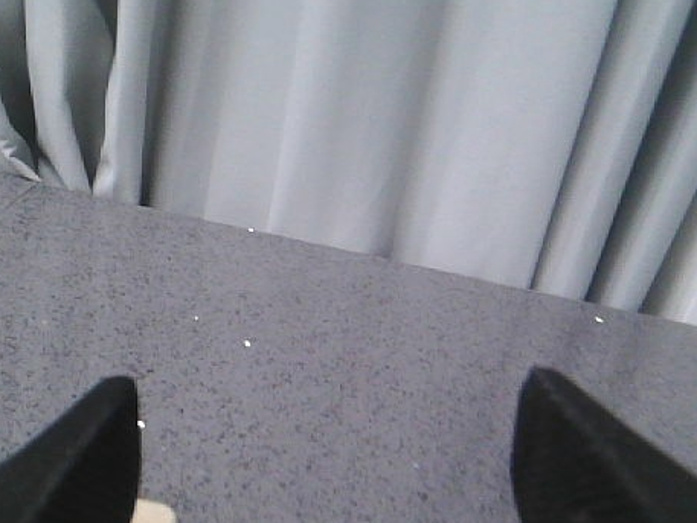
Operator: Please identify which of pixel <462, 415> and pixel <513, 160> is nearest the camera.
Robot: pixel <462, 415>
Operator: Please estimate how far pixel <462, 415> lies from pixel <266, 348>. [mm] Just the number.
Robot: 133
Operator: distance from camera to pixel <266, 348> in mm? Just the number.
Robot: 493
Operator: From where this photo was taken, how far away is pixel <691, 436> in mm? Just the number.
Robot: 503
